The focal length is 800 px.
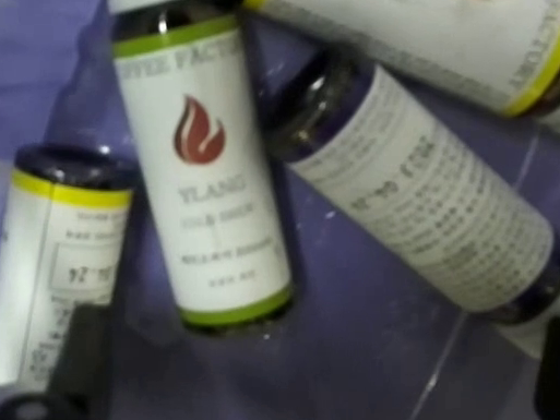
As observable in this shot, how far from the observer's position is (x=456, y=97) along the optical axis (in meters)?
0.170

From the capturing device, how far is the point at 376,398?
0.193 metres

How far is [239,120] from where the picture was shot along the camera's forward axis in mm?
149

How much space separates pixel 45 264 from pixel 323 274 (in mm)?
63

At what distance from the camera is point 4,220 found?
159 millimetres

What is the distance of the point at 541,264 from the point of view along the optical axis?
0.533 feet

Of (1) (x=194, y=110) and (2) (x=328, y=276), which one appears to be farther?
(2) (x=328, y=276)

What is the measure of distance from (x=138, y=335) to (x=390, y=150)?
74mm

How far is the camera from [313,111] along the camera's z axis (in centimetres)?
14.7

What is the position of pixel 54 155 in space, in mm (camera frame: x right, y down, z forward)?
(-46, -11, 161)

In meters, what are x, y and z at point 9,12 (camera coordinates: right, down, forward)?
(-0.055, -0.040, 0.159)

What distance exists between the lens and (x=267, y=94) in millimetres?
161

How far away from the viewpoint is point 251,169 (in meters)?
0.152

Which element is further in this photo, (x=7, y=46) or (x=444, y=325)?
(x=444, y=325)

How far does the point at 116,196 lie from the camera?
6.17 inches

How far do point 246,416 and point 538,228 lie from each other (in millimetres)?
78

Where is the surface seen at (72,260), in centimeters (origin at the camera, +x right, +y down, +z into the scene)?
(-4.2, 1.0, 15.6)

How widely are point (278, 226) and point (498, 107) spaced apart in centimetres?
4.7

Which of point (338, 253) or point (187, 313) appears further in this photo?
point (338, 253)

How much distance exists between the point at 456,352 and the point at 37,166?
10.5 cm

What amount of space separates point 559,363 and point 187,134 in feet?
0.272
